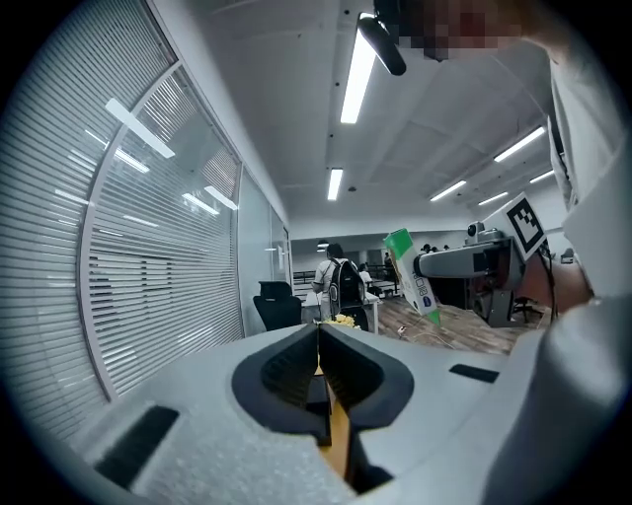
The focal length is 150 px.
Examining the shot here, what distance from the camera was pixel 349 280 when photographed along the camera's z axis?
1.486 meters

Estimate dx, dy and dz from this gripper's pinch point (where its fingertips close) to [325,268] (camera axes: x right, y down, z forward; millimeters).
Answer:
(94, 135, 1506)

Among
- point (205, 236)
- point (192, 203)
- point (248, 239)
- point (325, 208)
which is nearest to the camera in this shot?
point (192, 203)

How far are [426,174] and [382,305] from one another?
4.061 meters

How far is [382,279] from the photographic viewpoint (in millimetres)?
4991

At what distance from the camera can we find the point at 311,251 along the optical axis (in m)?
4.989

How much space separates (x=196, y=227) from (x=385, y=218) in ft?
16.608

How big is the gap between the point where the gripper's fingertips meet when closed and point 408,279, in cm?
10.6

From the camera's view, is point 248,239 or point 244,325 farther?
point 248,239

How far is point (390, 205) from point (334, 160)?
2609 millimetres

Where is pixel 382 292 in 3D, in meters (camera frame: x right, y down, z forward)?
(1.966, 1.211, 4.106)

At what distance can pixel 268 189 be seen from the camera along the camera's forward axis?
2.384 m

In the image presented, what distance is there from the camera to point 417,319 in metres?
2.455

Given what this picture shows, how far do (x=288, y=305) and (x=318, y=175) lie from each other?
3.445m

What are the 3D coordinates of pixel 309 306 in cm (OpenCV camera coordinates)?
(-8.8, 74.8, 196.0)

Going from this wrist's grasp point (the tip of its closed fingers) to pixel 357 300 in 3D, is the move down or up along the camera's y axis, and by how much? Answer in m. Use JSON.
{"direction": "down", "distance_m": 0.455}

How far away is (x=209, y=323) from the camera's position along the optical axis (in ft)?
2.591

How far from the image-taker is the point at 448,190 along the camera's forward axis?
3.125 meters

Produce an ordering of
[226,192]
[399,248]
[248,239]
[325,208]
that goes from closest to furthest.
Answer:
[399,248] → [226,192] → [248,239] → [325,208]

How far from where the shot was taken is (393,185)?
441.9 centimetres

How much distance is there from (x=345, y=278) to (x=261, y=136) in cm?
239.8

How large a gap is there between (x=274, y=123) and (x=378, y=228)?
4.104 m

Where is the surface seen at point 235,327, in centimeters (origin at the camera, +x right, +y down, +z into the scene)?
(-67.5, 64.3, 108.3)

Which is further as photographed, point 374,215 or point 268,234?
point 374,215

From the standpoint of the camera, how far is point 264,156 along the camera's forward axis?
2125 millimetres

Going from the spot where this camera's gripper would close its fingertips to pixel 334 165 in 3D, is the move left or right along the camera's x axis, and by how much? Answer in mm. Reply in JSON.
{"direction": "right", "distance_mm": 445}

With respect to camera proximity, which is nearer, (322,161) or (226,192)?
(226,192)
